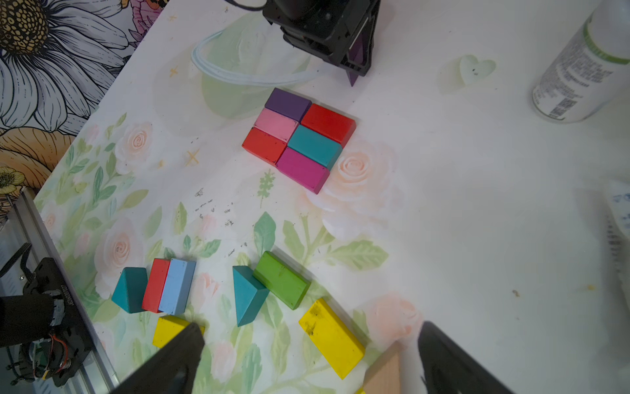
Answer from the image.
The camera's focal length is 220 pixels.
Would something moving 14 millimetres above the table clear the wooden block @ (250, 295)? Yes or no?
No
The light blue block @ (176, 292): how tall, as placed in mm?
16
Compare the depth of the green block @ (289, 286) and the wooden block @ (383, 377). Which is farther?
green block
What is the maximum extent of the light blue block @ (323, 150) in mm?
63
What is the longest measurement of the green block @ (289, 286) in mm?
60
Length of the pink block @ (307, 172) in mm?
62
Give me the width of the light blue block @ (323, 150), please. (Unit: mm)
30
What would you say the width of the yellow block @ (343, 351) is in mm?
33
